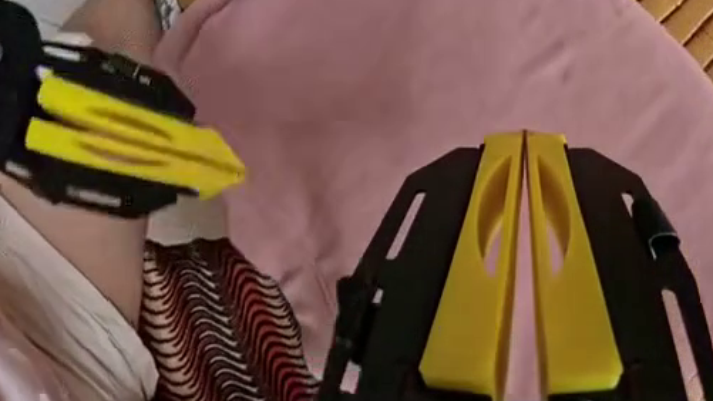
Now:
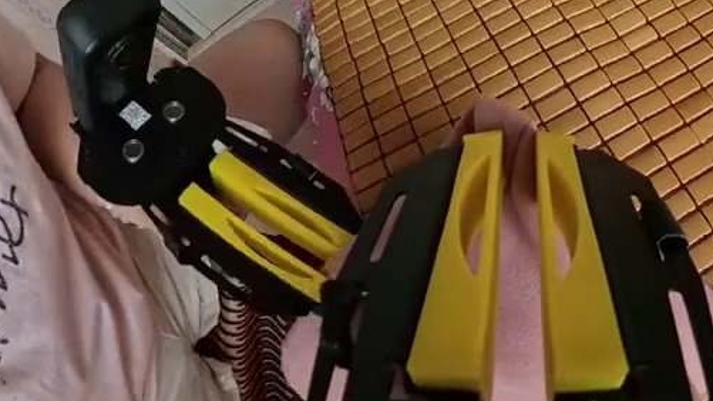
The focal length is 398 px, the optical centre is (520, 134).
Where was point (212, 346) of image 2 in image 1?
[165, 399]
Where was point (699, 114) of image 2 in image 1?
out of view
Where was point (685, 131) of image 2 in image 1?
out of view
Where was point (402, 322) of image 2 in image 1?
on the gripper
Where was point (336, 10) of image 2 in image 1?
out of view
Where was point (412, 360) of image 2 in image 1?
on the gripper
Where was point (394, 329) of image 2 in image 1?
on the gripper
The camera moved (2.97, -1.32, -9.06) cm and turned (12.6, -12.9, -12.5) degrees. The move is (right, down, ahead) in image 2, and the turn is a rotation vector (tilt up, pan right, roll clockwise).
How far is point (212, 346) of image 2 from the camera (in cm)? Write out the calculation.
Match in image 1: (165, 399)
Lens distortion: too large to triangulate
Depth: about 36.4 cm
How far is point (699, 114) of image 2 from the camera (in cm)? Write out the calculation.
Match in image 1: out of view, so can't triangulate
Depth: about 37.9 cm
